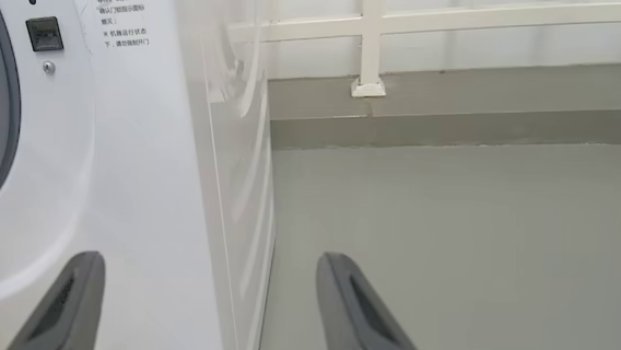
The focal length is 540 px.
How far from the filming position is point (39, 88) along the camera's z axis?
0.360 m

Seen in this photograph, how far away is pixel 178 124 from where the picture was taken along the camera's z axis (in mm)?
352

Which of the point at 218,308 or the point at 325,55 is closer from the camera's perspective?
the point at 218,308

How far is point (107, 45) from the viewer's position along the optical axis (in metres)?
0.326

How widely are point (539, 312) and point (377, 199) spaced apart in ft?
1.165

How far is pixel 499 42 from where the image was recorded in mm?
1375

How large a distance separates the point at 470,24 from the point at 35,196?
108.1 cm

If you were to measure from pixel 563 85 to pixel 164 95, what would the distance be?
1159 mm

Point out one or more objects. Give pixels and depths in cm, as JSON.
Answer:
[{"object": "white railing", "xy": [532, 11], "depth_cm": 125.7}]

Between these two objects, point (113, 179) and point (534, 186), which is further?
point (534, 186)

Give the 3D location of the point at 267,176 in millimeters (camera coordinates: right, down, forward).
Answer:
(-66, 3, 814)

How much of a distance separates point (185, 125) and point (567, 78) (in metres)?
1.186

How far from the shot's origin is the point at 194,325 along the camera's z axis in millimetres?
440

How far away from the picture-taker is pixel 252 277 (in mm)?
621

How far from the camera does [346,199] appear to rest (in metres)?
1.058

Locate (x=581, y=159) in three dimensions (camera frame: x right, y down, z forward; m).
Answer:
(0.514, -0.025, 1.171)

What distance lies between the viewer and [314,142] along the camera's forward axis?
1246 mm

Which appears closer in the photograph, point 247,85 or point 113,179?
point 113,179
